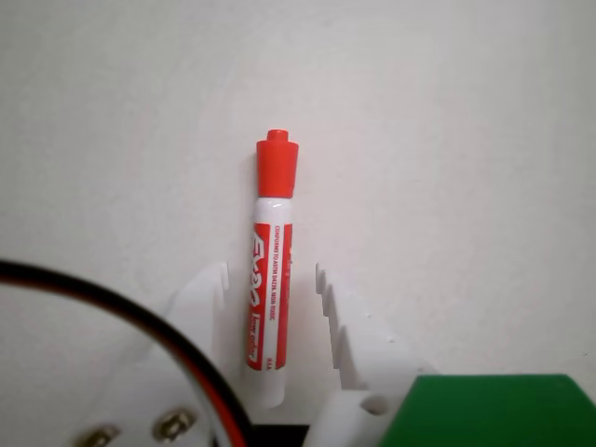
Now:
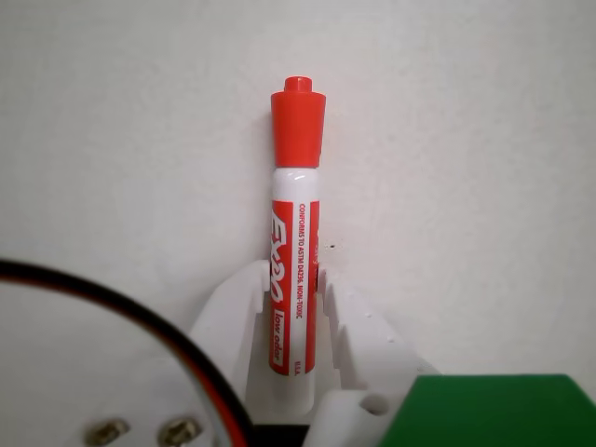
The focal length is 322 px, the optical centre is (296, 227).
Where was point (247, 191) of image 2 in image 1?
[232, 215]
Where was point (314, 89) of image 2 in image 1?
[289, 140]
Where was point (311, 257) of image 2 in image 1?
[284, 269]
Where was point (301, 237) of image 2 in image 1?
[275, 252]
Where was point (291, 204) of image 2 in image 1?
[268, 226]
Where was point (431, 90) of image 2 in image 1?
[384, 141]
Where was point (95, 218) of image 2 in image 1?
[100, 233]
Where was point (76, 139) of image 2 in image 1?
[90, 166]
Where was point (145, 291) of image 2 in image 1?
[138, 300]
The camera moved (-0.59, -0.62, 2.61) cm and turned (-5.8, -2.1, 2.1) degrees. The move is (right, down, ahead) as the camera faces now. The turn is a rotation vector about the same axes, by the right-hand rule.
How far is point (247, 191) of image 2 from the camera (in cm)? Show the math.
Match in image 1: (232, 215)
Lens distortion: small
Corrected for the turn = (232, 215) rotated by (5.8, 2.1, -2.1) degrees = (243, 184)
Disparity in y = 184 - 191 = -7 px, too small to triangulate
Estimated depth ≈ 13.9 cm
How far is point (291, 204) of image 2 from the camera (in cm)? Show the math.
Match in image 1: (268, 226)
Lens distortion: small
Corrected for the turn = (268, 226) rotated by (5.8, 2.1, -2.1) degrees = (279, 194)
Disparity in x = 279 - 291 = -12 px
Pixels from centre = 279 - 296 = -17 px
Depth = (focal length · move right - pixels from centre · move ahead) / disparity = (322 · (-0.59) - (-17) · 2.61) / (-12) = (-189.98 - (-44.37)) / (-12) = -145.61 / (-12) = 12.1 cm
